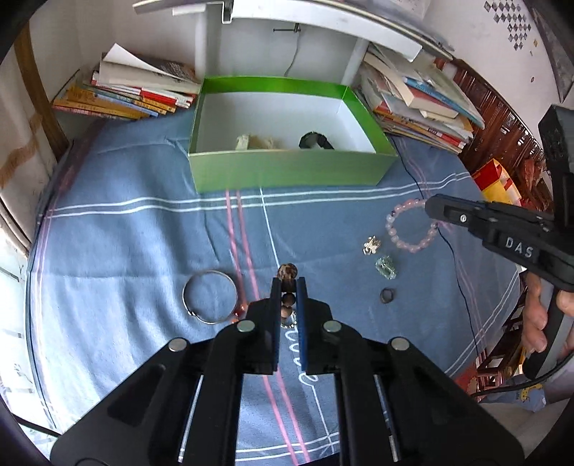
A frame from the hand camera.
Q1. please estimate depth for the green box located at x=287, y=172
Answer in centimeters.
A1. 27

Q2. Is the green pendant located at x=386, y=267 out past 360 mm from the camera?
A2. No

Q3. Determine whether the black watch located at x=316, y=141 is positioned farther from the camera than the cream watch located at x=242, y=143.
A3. Yes

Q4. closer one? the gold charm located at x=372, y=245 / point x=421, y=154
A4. gold charm located at x=372, y=245

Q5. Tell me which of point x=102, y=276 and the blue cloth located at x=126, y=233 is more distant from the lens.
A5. blue cloth located at x=126, y=233

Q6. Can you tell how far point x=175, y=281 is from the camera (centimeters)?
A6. 22

